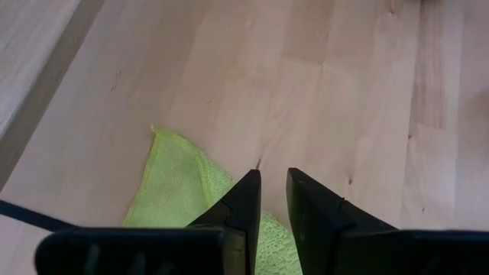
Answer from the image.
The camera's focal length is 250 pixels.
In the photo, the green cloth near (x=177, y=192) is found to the left of the gripper.
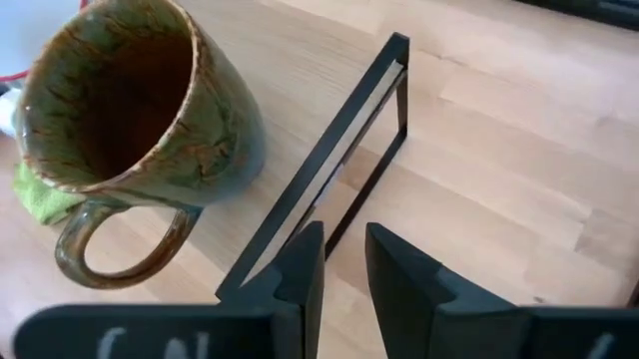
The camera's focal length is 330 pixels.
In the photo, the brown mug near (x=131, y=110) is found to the left of the gripper.
